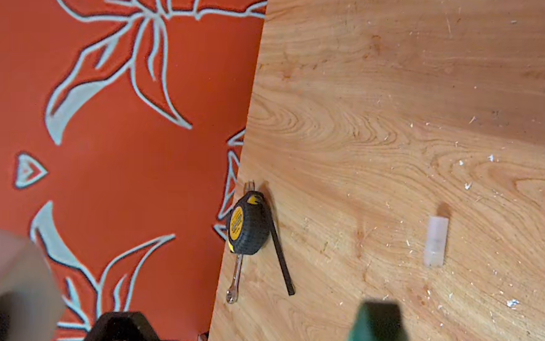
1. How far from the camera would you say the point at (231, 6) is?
About 676 millimeters
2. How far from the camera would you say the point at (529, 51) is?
About 246 millimeters
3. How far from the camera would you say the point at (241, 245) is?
About 557 millimeters
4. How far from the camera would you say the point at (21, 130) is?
About 610 millimeters
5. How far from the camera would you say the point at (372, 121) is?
About 393 millimeters
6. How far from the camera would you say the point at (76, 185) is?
About 647 millimeters
